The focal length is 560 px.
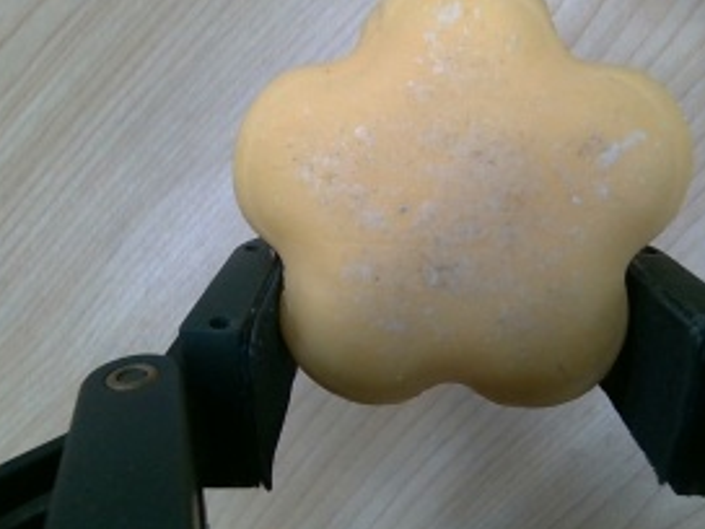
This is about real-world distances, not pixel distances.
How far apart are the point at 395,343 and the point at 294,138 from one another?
2.7 centimetres

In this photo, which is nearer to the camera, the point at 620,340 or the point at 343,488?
the point at 620,340

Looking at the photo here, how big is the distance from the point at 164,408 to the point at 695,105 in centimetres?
14.0

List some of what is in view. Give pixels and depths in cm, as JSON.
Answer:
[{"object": "orange flower-shaped soap", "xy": [465, 195], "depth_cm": 6.3}]

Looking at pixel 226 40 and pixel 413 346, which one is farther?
pixel 226 40

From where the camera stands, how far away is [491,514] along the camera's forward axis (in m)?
0.157

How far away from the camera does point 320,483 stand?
0.533 ft

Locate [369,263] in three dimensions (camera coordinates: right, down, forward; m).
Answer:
(0.002, 0.000, 0.065)

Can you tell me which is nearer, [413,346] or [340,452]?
[413,346]

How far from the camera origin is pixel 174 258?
0.519 ft

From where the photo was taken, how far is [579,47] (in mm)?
137

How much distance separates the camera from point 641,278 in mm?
75

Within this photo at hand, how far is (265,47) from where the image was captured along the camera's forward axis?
148 millimetres

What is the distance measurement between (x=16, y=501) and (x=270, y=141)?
50 mm

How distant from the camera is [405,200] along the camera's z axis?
6.4 centimetres

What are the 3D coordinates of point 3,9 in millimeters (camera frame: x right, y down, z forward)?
(-92, -68, 154)

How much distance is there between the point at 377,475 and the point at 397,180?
11.9 cm

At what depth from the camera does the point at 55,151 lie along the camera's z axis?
6.22 inches
